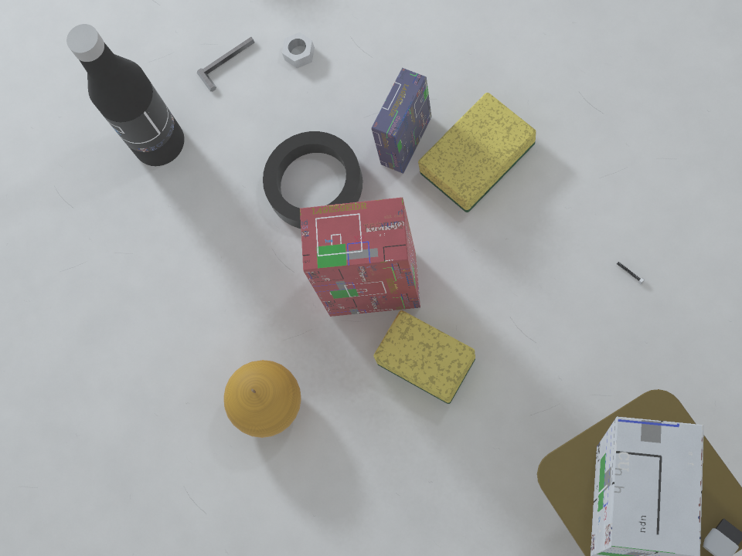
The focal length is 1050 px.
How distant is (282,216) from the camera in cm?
112.7

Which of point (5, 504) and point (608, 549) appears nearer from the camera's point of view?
point (608, 549)

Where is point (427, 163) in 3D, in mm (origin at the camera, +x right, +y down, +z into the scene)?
(59, -121, 1111)

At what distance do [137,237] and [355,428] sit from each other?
32.6 centimetres

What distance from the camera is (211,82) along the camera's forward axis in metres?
1.196

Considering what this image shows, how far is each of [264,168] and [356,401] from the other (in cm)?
27.2

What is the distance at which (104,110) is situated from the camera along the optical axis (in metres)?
1.052

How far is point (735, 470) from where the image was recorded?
1.015 meters

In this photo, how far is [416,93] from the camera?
106.5 centimetres

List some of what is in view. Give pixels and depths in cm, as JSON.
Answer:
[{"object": "box", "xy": [402, 120], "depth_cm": 105.8}]

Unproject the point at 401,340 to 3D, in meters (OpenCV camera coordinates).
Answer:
(0.031, 0.062, 1.051)

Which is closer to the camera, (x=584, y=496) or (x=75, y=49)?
(x=584, y=496)

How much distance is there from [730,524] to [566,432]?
0.205 meters

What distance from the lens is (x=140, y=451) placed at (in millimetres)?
1088

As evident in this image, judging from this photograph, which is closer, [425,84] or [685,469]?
[685,469]

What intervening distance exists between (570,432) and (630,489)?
297 millimetres

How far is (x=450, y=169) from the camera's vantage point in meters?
1.106

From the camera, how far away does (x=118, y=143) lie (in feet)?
3.921
